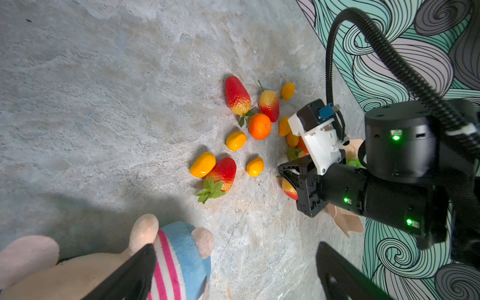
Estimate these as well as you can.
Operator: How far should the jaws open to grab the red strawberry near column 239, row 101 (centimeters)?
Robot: 3.5 centimeters.
